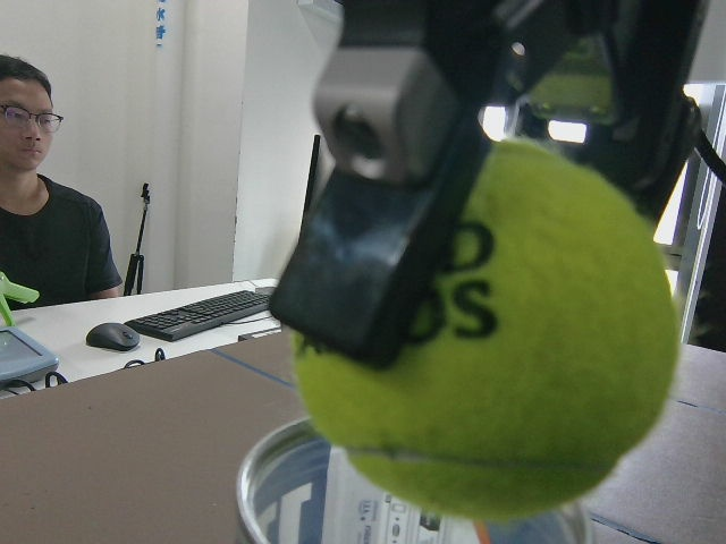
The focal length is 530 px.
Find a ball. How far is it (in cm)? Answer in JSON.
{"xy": [530, 374], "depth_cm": 8.7}
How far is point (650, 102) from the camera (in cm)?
13.2
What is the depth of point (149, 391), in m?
0.633
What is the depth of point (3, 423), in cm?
52.6
